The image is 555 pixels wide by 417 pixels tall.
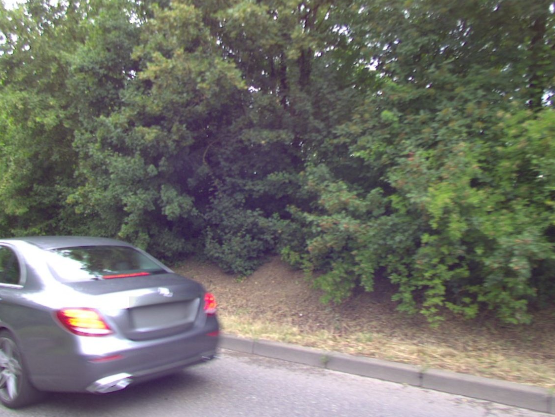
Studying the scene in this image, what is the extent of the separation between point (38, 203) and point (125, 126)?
5020 mm

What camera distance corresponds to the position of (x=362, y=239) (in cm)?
684

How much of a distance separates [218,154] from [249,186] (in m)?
1.02

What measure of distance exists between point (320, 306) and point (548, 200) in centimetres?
369

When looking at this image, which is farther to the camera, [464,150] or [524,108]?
[524,108]

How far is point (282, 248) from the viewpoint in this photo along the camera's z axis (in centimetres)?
850

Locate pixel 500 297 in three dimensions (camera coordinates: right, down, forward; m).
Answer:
(2.48, 0.98, 5.84)

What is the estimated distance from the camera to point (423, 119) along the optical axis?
676cm

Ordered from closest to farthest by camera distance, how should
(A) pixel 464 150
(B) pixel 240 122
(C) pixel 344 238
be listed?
1. (A) pixel 464 150
2. (C) pixel 344 238
3. (B) pixel 240 122

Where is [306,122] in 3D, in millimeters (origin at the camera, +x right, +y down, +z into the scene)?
(541, -1651, 9939)

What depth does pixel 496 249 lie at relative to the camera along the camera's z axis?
592 cm

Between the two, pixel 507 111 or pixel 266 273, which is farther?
pixel 266 273

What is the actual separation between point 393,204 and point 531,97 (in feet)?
7.25

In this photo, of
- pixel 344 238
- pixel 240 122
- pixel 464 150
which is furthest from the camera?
pixel 240 122

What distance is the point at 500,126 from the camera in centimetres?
668

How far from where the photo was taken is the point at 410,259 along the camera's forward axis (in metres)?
6.49

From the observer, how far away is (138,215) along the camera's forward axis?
9478 mm

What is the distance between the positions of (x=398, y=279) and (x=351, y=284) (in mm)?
701

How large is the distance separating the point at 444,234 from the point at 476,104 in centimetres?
156

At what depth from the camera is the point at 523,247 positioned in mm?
5333

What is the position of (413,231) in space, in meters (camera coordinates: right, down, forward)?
(1.82, 0.31, 6.95)

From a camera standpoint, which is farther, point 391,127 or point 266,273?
point 266,273

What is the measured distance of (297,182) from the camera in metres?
8.93
